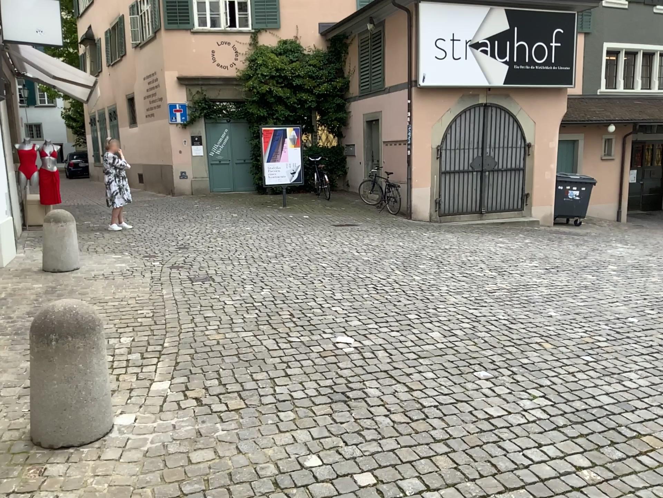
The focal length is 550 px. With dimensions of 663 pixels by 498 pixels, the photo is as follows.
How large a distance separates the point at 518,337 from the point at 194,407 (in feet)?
8.89

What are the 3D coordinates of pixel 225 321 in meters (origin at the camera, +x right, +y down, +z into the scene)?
(-0.85, 0.61, 4.66)

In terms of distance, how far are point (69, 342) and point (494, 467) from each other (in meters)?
2.12

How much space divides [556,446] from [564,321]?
236 centimetres

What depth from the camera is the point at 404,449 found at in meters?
2.76

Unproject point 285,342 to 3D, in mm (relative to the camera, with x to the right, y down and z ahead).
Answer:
(-314, 712, 4215)

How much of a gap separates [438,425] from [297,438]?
78 cm

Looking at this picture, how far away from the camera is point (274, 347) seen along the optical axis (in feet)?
13.4

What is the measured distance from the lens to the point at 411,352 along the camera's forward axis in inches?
161

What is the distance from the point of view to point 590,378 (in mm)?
3693

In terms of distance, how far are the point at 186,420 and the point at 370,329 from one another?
6.50ft

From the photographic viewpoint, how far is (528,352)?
4156 millimetres

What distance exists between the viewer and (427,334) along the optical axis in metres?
4.52

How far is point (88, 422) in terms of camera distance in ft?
8.89

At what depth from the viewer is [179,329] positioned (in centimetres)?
444

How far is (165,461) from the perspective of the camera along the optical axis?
2.58 m

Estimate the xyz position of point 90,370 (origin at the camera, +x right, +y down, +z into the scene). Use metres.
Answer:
(-1.16, 0.60, 2.71)

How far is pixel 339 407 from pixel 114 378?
4.74 feet
